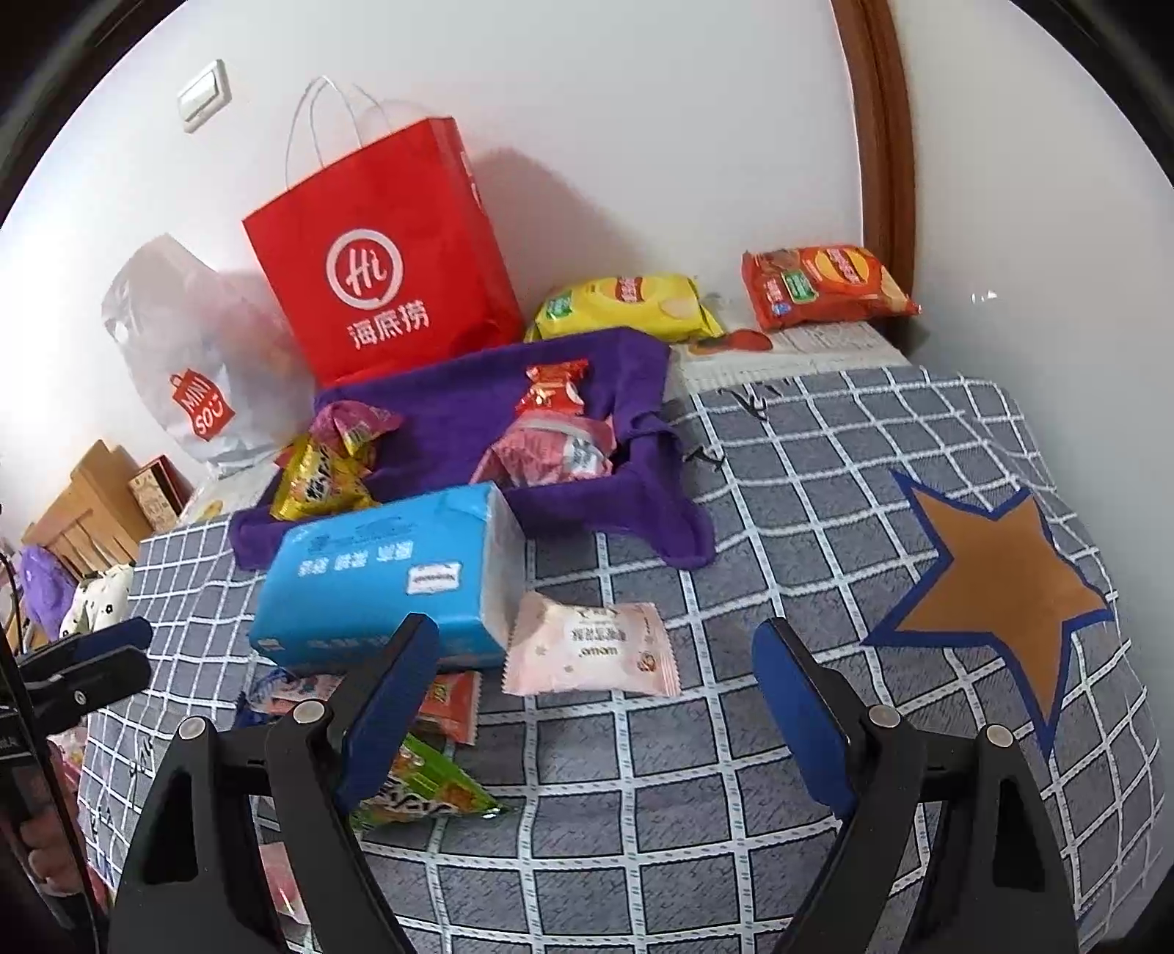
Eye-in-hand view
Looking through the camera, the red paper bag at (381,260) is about 34 cm away.
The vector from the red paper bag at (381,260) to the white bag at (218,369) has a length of 23 cm.
